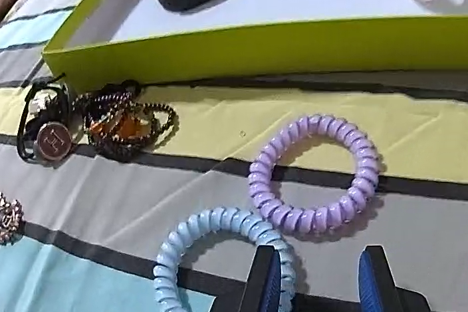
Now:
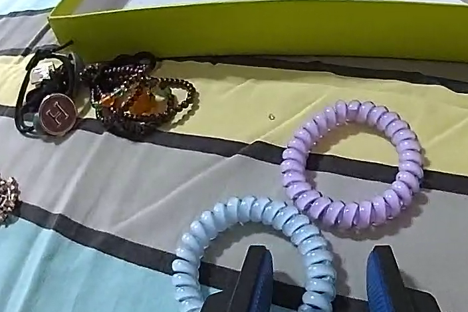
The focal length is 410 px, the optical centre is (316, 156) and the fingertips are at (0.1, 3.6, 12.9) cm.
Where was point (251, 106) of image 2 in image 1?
[225, 125]
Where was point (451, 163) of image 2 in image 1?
[408, 168]
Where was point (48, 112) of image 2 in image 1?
[46, 140]
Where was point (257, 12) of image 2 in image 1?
[231, 37]
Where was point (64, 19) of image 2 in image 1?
[56, 54]
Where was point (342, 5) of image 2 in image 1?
[301, 27]
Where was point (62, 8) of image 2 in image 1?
[55, 42]
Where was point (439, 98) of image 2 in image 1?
[398, 106]
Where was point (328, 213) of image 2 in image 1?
[289, 219]
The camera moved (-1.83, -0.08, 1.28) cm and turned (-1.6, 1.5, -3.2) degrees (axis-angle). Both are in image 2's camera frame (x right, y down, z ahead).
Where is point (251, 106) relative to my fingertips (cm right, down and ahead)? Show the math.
Match in image 1: (225, 125)
Lens distortion: small
Without the rotation = (225, 125) rotated by (1.6, -1.5, 3.2) degrees = (216, 108)
Disparity in x = 216 - 251 = -35 px
Pixels from centre = 216 - 316 = -100 px
Depth = (focal length × move right - pixels from centre × move ahead) / disparity = (410 × (-1.83) - (-100) × 1.28) / (-35) = (-750.3 - (-128)) / (-35) = -622.3 / (-35) = 17.8 cm
Right of the camera = (x - centre x) × depth / focal length = (251 - 316) × 17.8 / 410 = -2.8 cm
Down from the camera = (y - centre y) × depth / focal length = (106 - 156) × 17.8 / 410 = -2.2 cm
From the fingertips = (right, down, depth) - fingertips = (-2.8, -2.2, 17.8) - (0.1, 3.6, 12.9) = (-2.9, -5.8, 4.9) cm
Between the fingers? no
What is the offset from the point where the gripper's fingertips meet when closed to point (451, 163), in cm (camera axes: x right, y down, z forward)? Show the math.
Match in image 1: (408, 168)
Lens distortion: small
Without the rotation = (408, 168) rotated by (1.6, -1.5, 3.2) degrees = (396, 161)
Disparity in x = 396 - 451 = -55 px
Pixels from centre = 396 - 316 = 80 px
Depth = (focal length × move right - pixels from centre × move ahead) / disparity = (410 × (-1.83) - 80 × 1.28) / (-55) = (-750.3 - 102.4) / (-55) = -852.7 / (-55) = 15.5 cm
Right of the camera ≈ 5.3 cm
Down from the camera ≈ 0.3 cm
From the fingertips = (right, down, depth) - fingertips = (5.3, 0.3, 15.5) - (0.1, 3.6, 12.9) = (5.2, -3.3, 2.6) cm
Between the fingers? no
